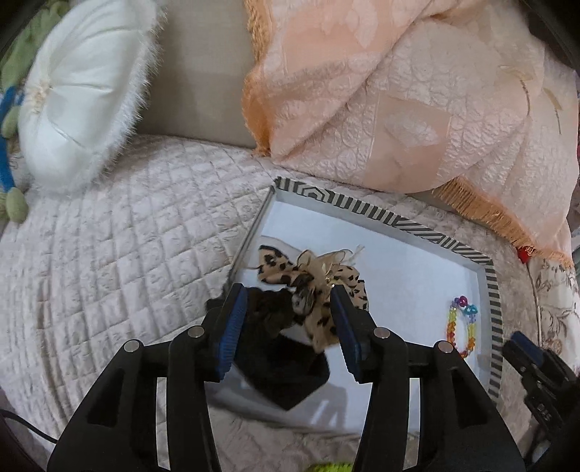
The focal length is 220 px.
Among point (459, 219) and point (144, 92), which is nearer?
point (144, 92)

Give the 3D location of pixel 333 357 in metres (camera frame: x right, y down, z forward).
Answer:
(0.041, 0.105, 0.176)

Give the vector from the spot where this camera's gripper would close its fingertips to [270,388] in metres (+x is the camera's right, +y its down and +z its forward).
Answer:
(-0.011, 0.072, 0.002)

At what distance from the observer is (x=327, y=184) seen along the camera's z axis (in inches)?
11.79

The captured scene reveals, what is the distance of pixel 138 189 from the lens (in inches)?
10.09

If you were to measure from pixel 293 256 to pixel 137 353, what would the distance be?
0.18 metres

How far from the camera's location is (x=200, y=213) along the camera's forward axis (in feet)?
0.81

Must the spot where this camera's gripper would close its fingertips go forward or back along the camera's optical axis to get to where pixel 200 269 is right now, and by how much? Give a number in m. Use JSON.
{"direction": "forward", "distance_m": 0.078}

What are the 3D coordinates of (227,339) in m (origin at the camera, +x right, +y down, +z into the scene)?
(-0.023, 0.039, 0.079)

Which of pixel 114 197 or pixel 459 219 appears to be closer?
pixel 114 197

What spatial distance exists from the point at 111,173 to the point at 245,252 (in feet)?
0.90

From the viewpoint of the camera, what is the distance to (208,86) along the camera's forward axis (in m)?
0.28

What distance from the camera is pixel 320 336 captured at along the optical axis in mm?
113

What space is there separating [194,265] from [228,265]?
35 mm

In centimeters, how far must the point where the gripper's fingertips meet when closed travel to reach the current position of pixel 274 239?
11.0

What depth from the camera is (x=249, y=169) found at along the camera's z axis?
30.0 centimetres

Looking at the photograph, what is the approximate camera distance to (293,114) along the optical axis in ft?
0.83

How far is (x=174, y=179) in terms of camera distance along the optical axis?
0.902 feet

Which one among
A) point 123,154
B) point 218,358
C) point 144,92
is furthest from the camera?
point 123,154

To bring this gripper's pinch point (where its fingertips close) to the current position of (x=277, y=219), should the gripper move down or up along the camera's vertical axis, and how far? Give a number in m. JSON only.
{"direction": "up", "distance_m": 0.055}

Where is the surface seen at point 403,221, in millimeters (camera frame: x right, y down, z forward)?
(135, -19, 235)

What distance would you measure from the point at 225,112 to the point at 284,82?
142mm

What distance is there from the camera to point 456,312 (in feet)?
0.69

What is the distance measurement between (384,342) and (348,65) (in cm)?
25.7

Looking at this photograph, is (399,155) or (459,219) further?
(459,219)

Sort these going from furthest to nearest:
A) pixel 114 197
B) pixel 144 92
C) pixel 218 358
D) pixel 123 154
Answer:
pixel 123 154
pixel 114 197
pixel 144 92
pixel 218 358

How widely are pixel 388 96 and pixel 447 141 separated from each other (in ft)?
0.31
